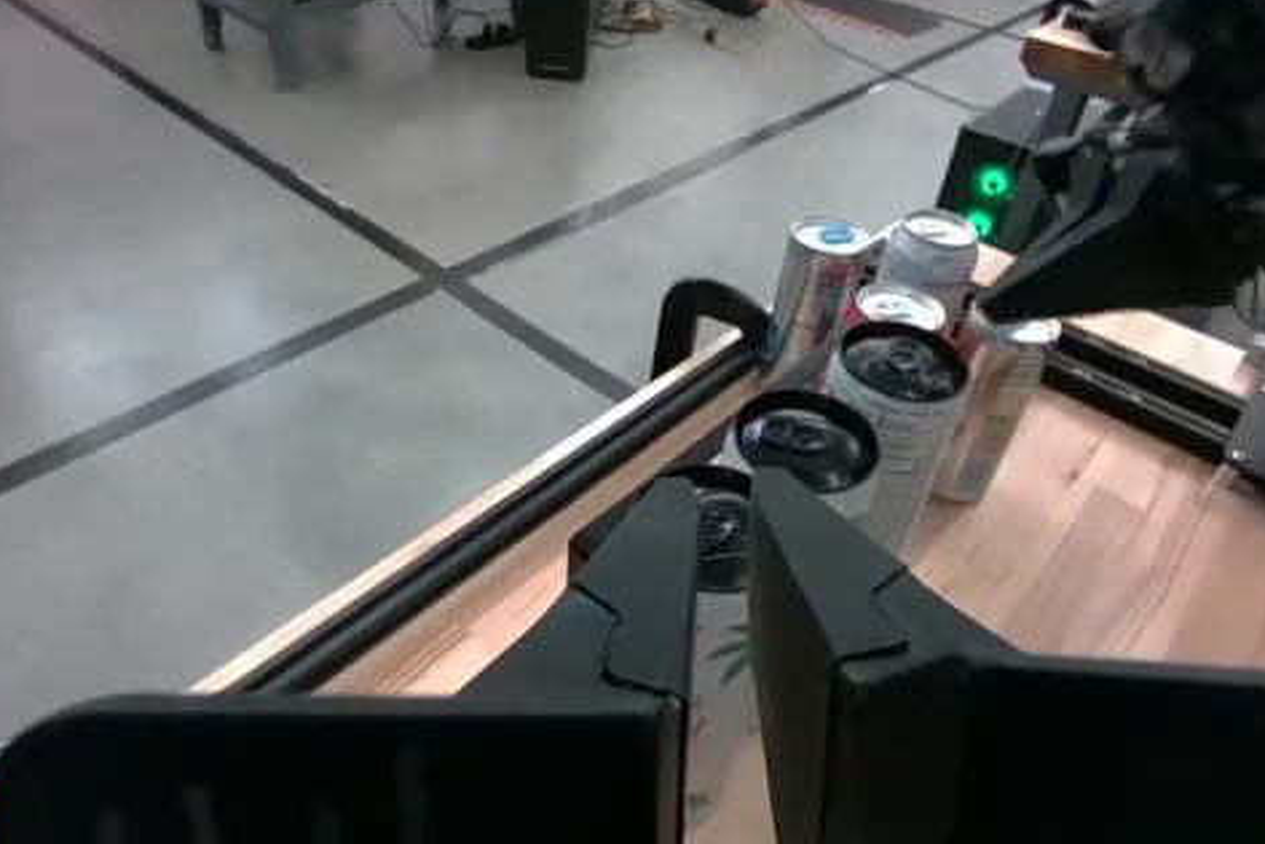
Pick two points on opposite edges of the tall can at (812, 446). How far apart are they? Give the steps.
Real size ≈ 5.2 cm
Endpoints: (738, 414), (873, 473)
Size in the image = √((873 - 738)² + (473 - 414)²) = 147 px
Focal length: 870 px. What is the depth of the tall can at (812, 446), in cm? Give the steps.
Depth = focal length × real size / size in the image = 870 × 5.2 / 147 = 30.8 cm
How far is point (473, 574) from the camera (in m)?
0.502
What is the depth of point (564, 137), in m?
3.159
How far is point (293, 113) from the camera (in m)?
3.105
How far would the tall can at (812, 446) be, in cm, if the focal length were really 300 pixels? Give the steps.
Depth = focal length × real size / size in the image = 300 × 5.2 / 147 = 10.6 cm
